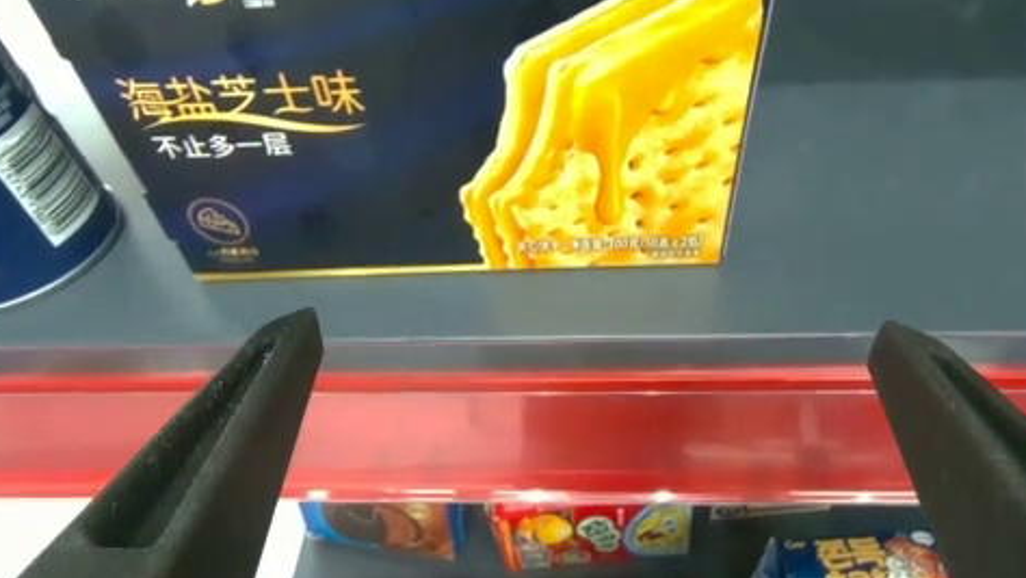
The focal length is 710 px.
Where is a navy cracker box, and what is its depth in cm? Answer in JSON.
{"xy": [382, 126], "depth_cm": 17.7}
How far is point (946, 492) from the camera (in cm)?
10.2
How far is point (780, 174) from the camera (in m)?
0.234
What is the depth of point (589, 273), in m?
0.211
